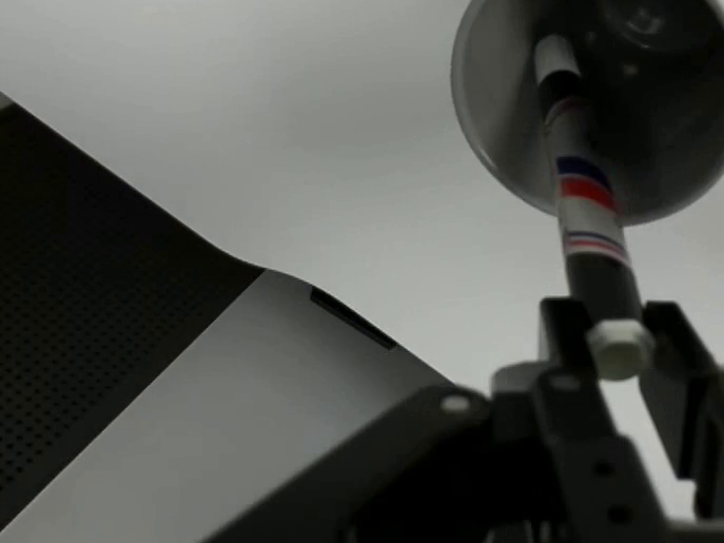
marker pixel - 590,212
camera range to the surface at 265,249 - 0.52 meters.
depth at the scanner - Not in this picture.
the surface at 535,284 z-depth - 0.42 meters.
